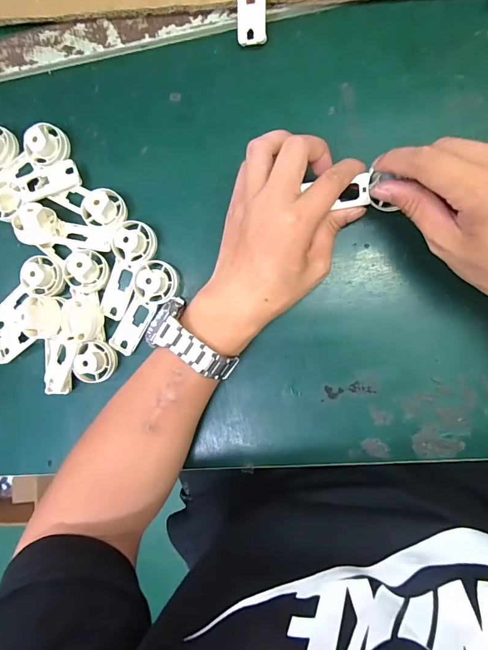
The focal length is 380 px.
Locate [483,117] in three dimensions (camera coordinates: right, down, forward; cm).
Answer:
(19.6, -17.0, 31.0)

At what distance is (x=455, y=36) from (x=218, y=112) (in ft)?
0.67

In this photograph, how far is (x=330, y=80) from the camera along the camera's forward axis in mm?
322

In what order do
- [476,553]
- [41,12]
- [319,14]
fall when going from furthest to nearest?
[41,12], [319,14], [476,553]

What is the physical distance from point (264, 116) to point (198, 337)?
0.21 metres

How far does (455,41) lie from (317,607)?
0.44 metres

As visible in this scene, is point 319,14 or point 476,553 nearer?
point 476,553

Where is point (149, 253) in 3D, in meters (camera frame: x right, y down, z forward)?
(-0.087, -0.066, 0.344)

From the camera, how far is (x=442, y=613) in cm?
24.2

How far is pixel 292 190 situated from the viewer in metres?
0.27

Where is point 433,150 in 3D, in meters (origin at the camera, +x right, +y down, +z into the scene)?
(0.120, -0.110, 0.239)

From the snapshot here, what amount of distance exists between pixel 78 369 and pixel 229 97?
0.28 m

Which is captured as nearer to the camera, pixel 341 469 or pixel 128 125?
pixel 128 125

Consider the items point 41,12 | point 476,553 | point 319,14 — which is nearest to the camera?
point 476,553

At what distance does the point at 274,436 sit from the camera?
0.35 meters

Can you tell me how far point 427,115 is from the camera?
0.32 meters

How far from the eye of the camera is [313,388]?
34.0 cm

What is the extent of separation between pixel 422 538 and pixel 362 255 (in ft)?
0.78

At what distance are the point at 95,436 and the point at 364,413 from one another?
9.10 inches

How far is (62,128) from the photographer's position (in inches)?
14.06

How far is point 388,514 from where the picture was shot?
345mm

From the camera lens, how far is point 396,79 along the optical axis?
315mm

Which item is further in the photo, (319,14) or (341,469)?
(341,469)
